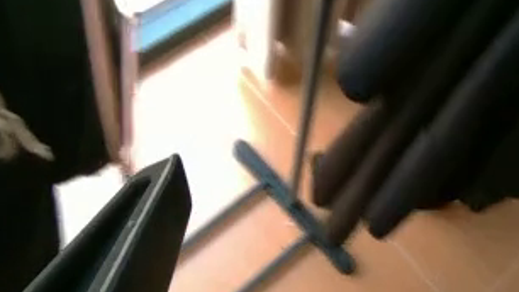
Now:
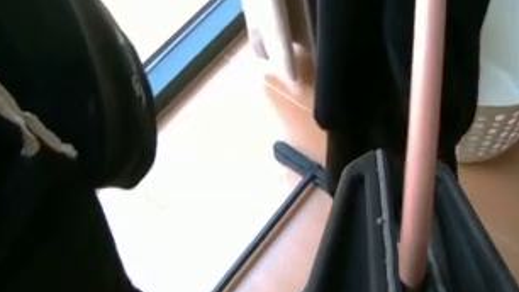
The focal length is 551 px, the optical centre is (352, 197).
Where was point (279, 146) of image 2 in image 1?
[239, 145]
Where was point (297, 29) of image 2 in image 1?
[288, 30]
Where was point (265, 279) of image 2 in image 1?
[195, 275]
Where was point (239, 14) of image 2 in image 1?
[228, 0]
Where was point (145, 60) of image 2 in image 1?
[122, 18]
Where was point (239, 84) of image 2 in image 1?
[214, 66]
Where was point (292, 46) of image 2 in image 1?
[276, 45]
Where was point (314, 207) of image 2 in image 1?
[261, 214]
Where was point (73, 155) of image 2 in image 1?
[45, 157]
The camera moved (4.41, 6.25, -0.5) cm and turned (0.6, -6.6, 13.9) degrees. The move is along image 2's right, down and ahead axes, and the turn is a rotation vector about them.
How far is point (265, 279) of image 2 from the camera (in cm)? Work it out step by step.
In image 1: (195, 275)
Lens distortion: small
Corrected for the turn = (195, 275) rotated by (-0.6, 6.6, -13.9) degrees = (284, 306)
Shift in y = 306 - 279 = 27 px
Pixels from centre = 306 - 197 = 109 px
Depth = (focal length · move down - pixels from centre · move ahead) / shift = (551 · 6.25 - 109 · (-0.5)) / 27 = (3443.75 - (-54.5)) / 27 = 3498.25 / 27 = 129.6 cm
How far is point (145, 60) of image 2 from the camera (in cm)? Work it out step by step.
In image 1: (122, 18)
Lens distortion: small
Corrected for the turn = (122, 18) rotated by (-0.6, 6.6, -13.9) degrees = (160, 82)
Shift in y = 82 - 60 = 22 px
Pixels from centre = 82 - 197 = -115 px
Depth = (focal length · move down - pixels from centre · move ahead) / shift = (551 · 6.25 - (-115) · (-0.5)) / 22 = (3443.75 - 57.5) / 22 = 3386.25 / 22 = 153.9 cm
